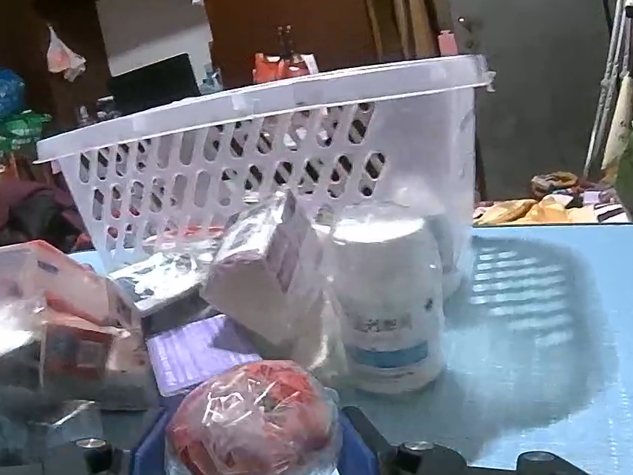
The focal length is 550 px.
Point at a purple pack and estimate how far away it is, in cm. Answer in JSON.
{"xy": [202, 358], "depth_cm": 21.4}
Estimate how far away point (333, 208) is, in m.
0.278
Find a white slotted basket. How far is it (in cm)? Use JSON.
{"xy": [261, 151], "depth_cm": 27.9}
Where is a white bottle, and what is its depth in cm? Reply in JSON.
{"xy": [390, 306], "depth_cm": 20.8}
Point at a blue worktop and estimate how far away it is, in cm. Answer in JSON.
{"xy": [630, 388], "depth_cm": 18.5}
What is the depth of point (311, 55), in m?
2.326
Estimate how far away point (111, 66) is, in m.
3.365
